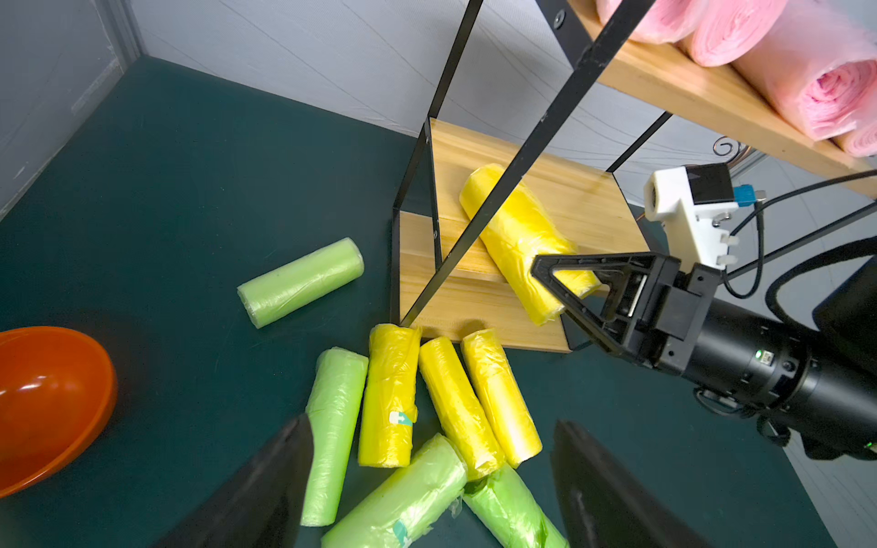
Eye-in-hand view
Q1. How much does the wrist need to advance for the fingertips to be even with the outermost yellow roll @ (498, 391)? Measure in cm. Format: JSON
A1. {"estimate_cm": 19.5}

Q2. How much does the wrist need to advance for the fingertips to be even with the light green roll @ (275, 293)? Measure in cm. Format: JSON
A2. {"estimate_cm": 22.2}

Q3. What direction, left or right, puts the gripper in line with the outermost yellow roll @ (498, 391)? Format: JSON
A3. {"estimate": "right"}

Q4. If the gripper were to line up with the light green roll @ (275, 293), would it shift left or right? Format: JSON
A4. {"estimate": "left"}

